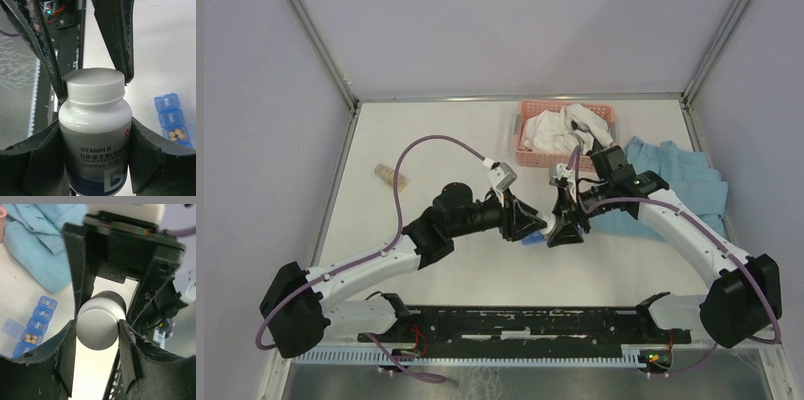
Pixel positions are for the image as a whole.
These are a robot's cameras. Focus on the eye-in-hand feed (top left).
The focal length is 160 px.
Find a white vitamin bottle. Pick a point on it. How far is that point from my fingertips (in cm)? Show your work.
Where the fingertips would meet: at (97, 116), depth: about 14.9 cm
White vitamin bottle: at (95, 157), depth: about 9.7 cm
Ahead = object depth - fingertip depth = 9.7 - 14.9 = -5.2 cm
Right of the fingertips: about -0.1 cm
Down from the fingertips: about 1.9 cm
Total distance = sqrt(ahead^2 + right^2 + down^2) = sqrt((-5.2)^2 + (-0.1)^2 + 1.9^2) = 5.5 cm
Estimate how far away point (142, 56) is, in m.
0.34
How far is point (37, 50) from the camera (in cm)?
7.7
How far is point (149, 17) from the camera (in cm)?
34.8
